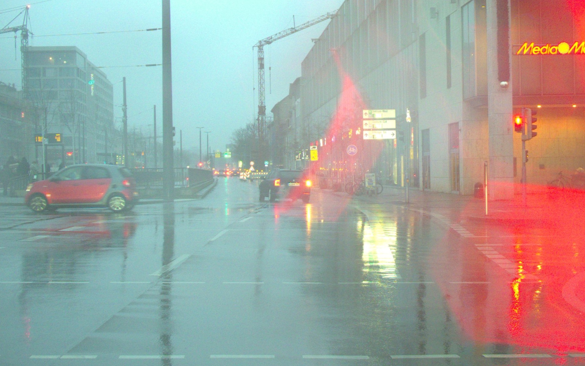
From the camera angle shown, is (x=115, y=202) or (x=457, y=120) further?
(x=457, y=120)

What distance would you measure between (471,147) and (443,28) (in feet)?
30.0

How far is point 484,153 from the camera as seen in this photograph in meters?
50.9

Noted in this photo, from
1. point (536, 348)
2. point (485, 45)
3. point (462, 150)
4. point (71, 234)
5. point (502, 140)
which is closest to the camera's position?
point (536, 348)

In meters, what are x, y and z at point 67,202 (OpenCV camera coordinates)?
(-7.09, 0.62, 33.20)

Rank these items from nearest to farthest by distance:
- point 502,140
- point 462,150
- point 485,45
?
point 502,140 → point 485,45 → point 462,150

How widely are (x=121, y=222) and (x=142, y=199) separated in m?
0.98

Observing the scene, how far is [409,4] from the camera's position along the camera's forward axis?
2203 inches

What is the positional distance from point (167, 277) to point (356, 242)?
43584 mm

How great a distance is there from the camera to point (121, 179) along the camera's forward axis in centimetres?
3307

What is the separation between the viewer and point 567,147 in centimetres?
5105

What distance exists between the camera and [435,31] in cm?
5972

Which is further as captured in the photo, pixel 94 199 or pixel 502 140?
pixel 502 140

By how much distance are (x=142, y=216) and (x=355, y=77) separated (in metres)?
25.9

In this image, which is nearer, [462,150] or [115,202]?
[115,202]

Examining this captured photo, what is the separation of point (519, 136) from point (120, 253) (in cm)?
1978

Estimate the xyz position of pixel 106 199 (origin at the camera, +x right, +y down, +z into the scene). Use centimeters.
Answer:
(-586, 52, 3305)

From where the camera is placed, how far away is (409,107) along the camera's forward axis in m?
56.6

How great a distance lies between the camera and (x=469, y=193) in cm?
5123

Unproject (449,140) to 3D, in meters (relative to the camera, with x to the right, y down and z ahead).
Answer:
(8.40, -2.23, 56.11)

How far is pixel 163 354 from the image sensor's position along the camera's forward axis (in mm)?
8286

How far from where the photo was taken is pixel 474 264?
167ft

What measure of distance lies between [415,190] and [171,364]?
4955cm
